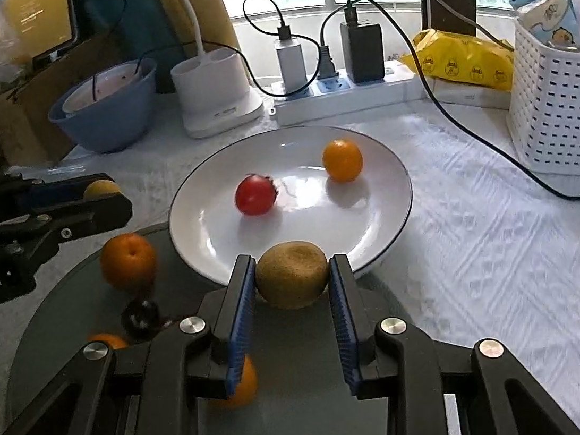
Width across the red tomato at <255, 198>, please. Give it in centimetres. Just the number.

3.1

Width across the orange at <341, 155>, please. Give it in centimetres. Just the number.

3.2

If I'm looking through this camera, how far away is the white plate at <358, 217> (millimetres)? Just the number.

231

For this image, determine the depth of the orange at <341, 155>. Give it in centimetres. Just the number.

25.4

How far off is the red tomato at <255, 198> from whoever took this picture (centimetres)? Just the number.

23.7

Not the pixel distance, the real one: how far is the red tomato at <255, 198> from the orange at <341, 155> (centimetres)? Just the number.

7.5

